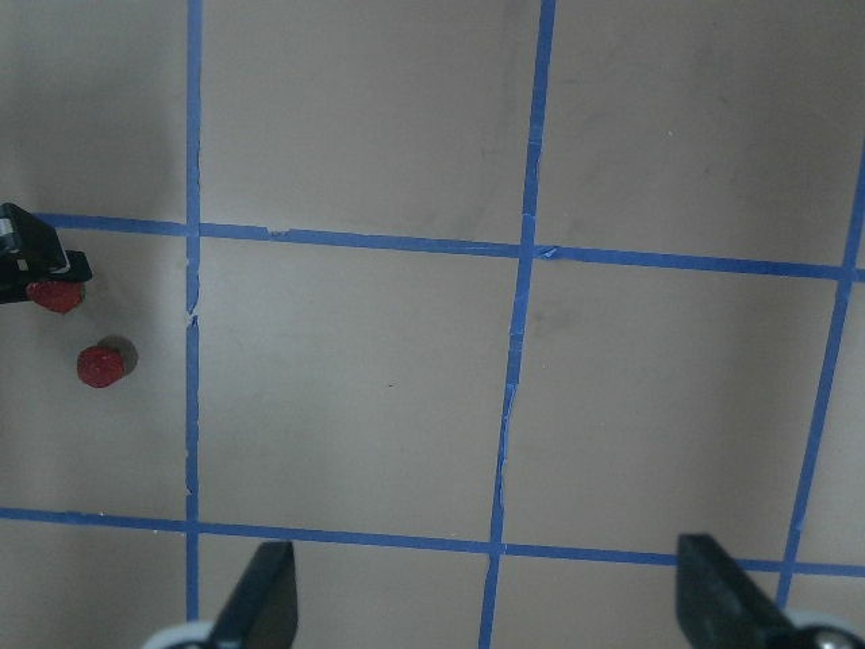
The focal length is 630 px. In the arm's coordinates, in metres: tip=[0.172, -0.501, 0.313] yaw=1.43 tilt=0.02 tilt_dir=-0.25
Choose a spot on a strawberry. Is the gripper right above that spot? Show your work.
Strawberry: at (58, 296)
Spot straight below the gripper: (455, 349)
Error right in the picture ≈ -0.273 m
Error up in the picture ≈ 0.050 m
Picture right, in the arm's axes = (cos(yaw), sin(yaw)) = (cos(1.43), sin(1.43)) = (0.140, 0.990)
Picture up, in the arm's axes = (-sin(yaw), cos(yaw)) = (-0.990, 0.140)
Move = error right × picture right + error up × picture up = -0.273 × (0.140, 0.990) + 0.050 × (-0.990, 0.140) = (-0.088, -0.263) m
Target = tip + move = (0.172, -0.501) + (-0.088, -0.263) = (0.084, -0.764) m
Length of the move = √((-0.088)² + (-0.263)²) = 0.277 m
Lined up (within 0.02 m)? 0.277 ≥ 0.02, so no
